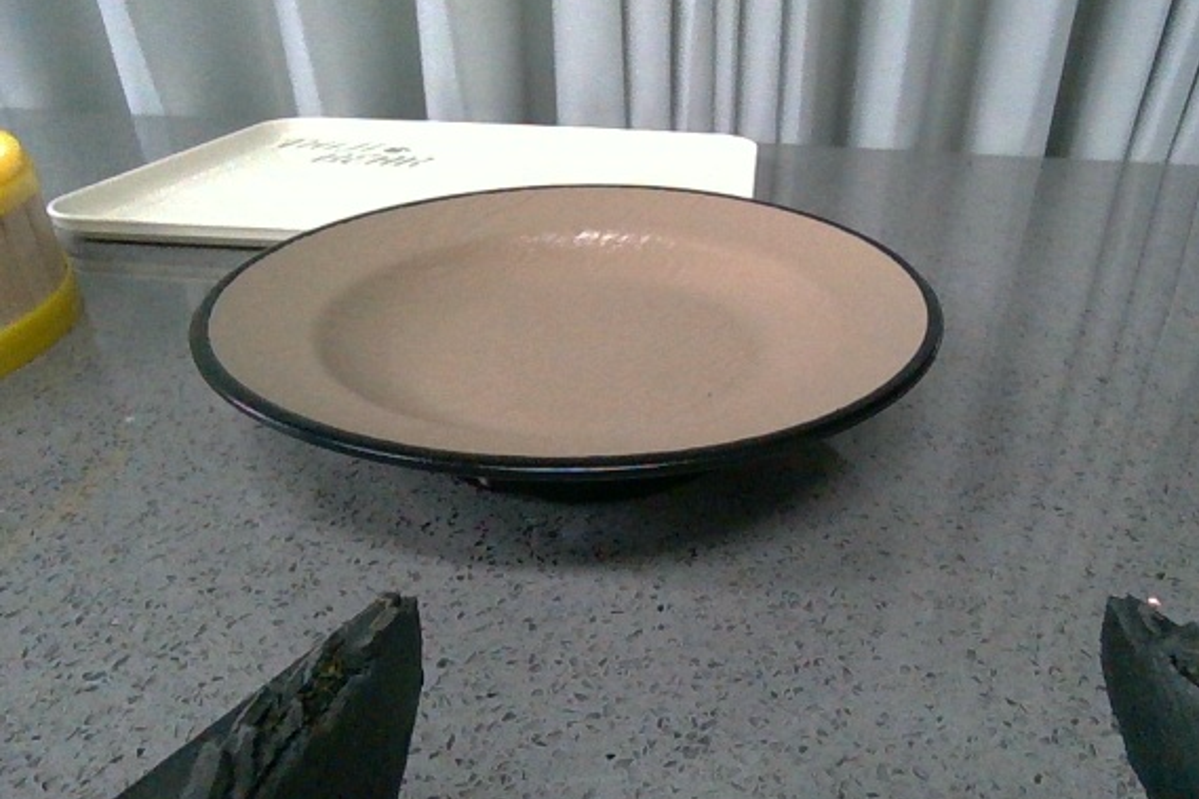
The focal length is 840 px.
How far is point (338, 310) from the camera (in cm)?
27.1
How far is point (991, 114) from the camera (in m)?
0.675
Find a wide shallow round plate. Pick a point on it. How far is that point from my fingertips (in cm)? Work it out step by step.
Where the fingertips would meet: at (741, 620), depth ~ 10.0 cm
Wide shallow round plate: at (551, 332), depth ~ 30.8 cm
Forward = object depth - fingertip depth = 30.8 - 10.0 = 20.8 cm
Right of the fingertips ~ -5.3 cm
Down from the fingertips ~ -5.9 cm
Total distance = sqrt(forward**2 + right**2 + down**2) = sqrt(20.8**2 + (-5.3)**2 + (-5.9)**2) = 22.3 cm
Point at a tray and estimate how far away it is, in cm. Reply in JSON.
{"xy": [274, 180], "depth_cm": 56.7}
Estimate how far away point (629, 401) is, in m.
0.271
